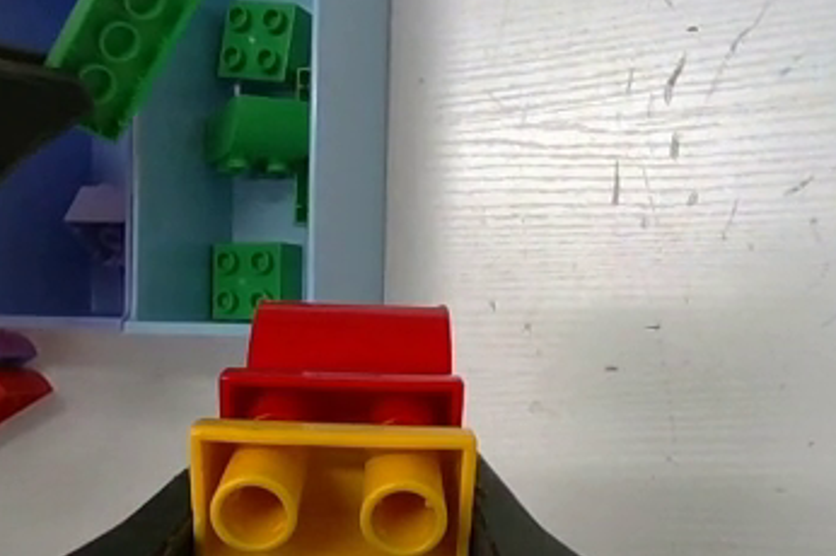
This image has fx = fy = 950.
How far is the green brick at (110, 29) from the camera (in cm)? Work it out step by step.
Real size ≈ 3.1 cm
Edges: (72, 8), (162, 59)
Size in the image = √((162 - 72)² + (59 - 8)²) = 103 px
Distance = focal length × real size / size in the image = 950 × 3.1 / 103 = 28.6 cm
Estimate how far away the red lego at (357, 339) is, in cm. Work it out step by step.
Real size ≈ 3.0 cm
Edges: (253, 336), (451, 342)
Size in the image = √((451 - 253)² + (342 - 336)²) = 198 px
Distance = focal length × real size / size in the image = 950 × 3.0 / 198 = 14.4 cm
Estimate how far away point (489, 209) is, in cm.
37.4
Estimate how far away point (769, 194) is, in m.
0.338
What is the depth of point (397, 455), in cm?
10.9
